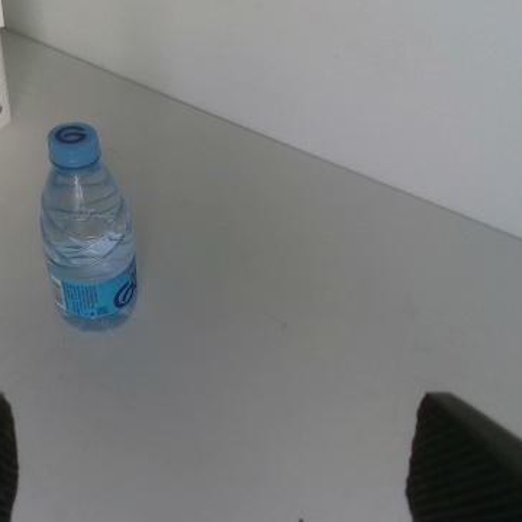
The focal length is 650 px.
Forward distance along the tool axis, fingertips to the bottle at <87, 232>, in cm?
32.1 cm.

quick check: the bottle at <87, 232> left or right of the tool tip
Left.

